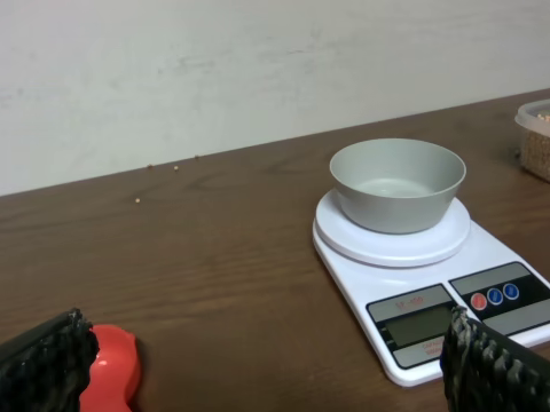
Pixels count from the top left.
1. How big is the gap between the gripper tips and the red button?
Approximately 9.8 in.
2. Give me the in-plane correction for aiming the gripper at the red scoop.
Move 4.2 in to the left and 5.7 in down.
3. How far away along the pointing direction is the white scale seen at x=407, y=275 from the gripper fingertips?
Something like 7.1 in.
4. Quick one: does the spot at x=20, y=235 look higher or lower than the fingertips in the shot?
In the shot, the spot at x=20, y=235 appears higher than the fingertips.
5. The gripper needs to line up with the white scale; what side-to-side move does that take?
From here, 4.4 in to the right.
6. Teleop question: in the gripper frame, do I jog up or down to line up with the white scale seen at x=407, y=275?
In gripper coordinates, pointing straight at the white scale seen at x=407, y=275 requires the gripper to move down.
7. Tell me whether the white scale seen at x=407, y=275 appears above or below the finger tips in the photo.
The white scale seen at x=407, y=275 appears above the finger tips in the photo.
